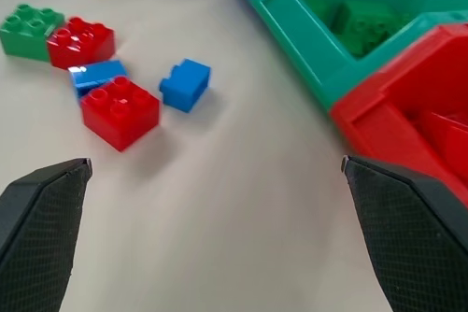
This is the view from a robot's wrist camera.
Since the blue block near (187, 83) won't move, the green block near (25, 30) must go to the right in the image to meet it.
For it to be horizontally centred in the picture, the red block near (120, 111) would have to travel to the right.
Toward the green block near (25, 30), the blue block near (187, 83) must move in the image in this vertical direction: up.
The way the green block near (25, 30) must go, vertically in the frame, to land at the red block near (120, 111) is down.
